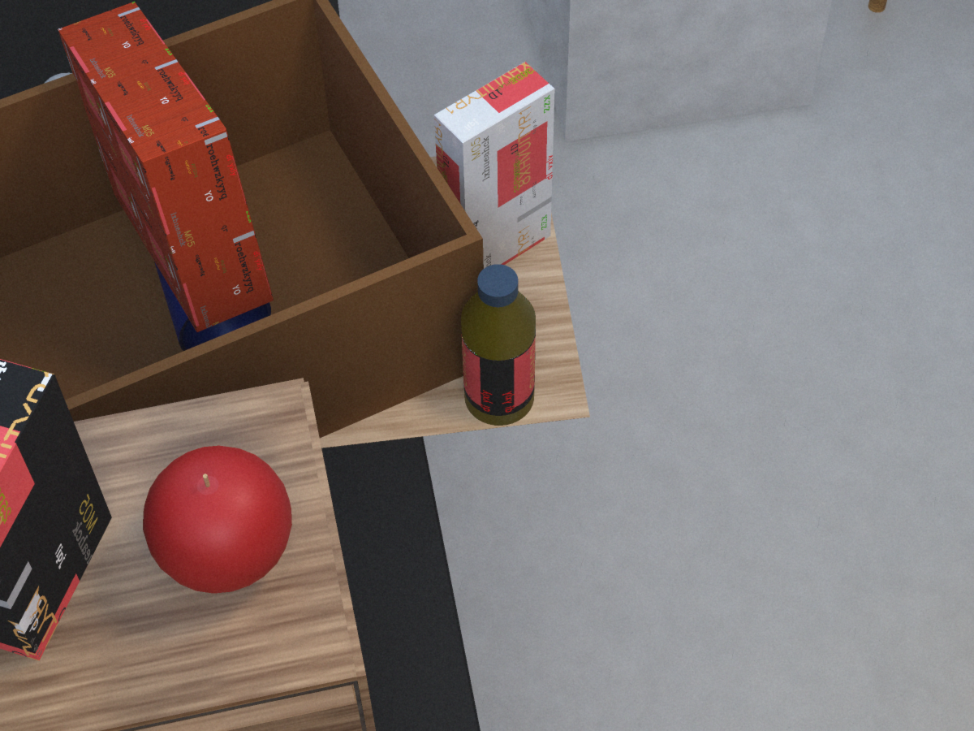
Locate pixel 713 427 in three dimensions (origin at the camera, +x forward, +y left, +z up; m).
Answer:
(2.385, -0.312, -0.086)

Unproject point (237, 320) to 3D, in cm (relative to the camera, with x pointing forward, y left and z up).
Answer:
(143.5, 20.7, 3.7)

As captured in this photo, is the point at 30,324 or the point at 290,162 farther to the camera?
the point at 290,162

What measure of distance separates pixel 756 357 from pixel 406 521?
1.20 m

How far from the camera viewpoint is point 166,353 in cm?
143.0

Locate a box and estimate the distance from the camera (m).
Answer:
[168,165], 1.219 m

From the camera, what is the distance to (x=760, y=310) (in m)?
2.49

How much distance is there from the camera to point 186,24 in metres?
1.90

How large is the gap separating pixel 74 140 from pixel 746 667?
1.16 m

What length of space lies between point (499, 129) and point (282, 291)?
255mm

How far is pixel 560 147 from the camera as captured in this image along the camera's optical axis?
2.67m

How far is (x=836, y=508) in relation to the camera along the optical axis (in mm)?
2313

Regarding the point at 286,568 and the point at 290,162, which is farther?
the point at 290,162

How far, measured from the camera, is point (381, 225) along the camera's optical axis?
4.926 feet

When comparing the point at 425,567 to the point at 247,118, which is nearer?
the point at 425,567

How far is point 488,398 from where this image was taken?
4.457ft

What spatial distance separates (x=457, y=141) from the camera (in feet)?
4.33

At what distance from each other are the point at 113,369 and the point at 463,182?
0.33 metres
